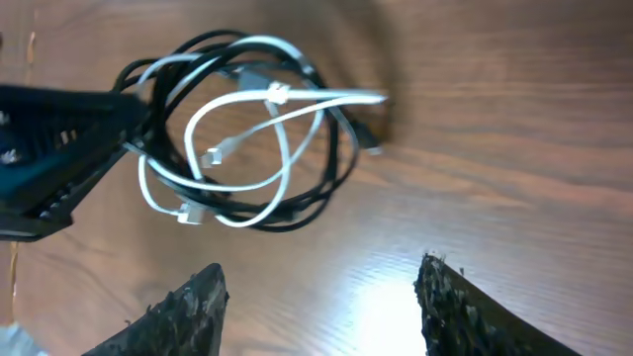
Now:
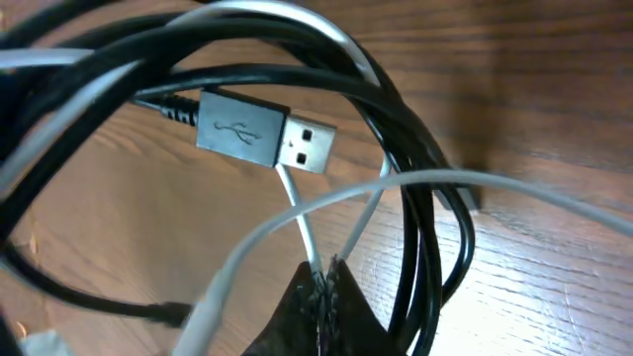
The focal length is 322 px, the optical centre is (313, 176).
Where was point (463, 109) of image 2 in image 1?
[369, 121]
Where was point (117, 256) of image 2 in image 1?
[116, 234]
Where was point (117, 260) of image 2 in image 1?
[115, 238]
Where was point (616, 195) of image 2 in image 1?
[430, 161]
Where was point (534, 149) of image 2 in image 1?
[399, 141]
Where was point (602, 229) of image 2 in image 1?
[425, 178]
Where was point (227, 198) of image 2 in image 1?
[227, 177]
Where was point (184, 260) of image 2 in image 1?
[183, 227]
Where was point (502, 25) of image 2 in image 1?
[387, 82]
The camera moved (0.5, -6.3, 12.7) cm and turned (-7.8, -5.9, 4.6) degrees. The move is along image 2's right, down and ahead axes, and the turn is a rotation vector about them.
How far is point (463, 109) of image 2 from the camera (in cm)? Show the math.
Same point in image 1: (369, 121)
Lens distortion: small
Without the rotation = (369, 121) rotated by (7.8, 5.9, -4.6) degrees = (400, 67)
Shift in x = 400 - 463 = -63 px
Pixels from centre = 400 - 313 = 87 px
Depth = (focal length × move right - pixels from centre × move ahead) / shift = (322 × 0.5 - 87 × 12.7) / (-63) = (161 - 1104.9) / (-63) = -943.9 / (-63) = 15.0 cm
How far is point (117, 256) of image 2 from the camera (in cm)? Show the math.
Same point in image 1: (116, 234)
Lens distortion: small
Without the rotation = (116, 234) rotated by (7.8, 5.9, -4.6) degrees = (165, 201)
Shift in y = 201 - 256 = -55 px
Pixels from centre = 201 - 176 = 25 px
Depth = (focal length × move down - pixels from centre × move ahead) / shift = (322 × (-6.3) - 25 × 12.7) / (-55) = (-2028.6 - 317.5) / (-55) = -2346.1 / (-55) = 42.7 cm
